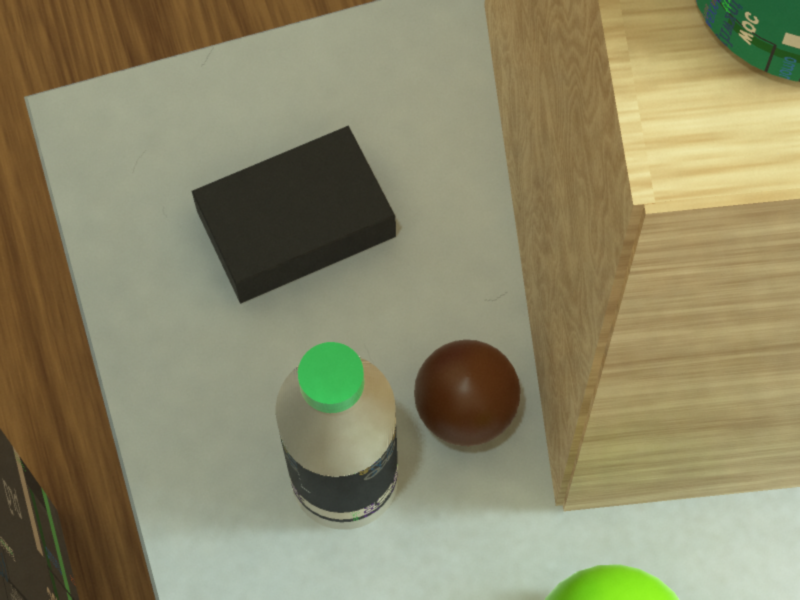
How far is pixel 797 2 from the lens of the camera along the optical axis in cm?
57.2

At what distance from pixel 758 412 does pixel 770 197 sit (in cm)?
23.7

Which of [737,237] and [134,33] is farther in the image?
[134,33]

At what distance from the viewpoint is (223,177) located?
992 mm

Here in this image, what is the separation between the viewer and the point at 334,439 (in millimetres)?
825

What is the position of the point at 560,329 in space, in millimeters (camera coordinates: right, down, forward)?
(77, 14, 846)

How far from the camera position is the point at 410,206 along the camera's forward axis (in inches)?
39.99

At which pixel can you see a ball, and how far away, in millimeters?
(467, 392), 913 millimeters

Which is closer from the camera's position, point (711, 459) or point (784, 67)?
point (784, 67)

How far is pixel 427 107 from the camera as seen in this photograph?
1.040m

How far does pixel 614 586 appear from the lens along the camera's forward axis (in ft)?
2.818

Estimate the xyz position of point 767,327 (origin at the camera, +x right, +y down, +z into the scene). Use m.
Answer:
(0.149, 0.011, 0.717)

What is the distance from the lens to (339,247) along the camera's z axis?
0.985 m

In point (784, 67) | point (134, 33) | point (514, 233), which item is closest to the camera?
point (784, 67)

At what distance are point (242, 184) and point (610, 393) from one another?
301mm

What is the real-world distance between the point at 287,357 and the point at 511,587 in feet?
0.583

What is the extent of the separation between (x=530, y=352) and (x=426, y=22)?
0.220 metres

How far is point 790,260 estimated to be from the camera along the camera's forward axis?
2.144 ft
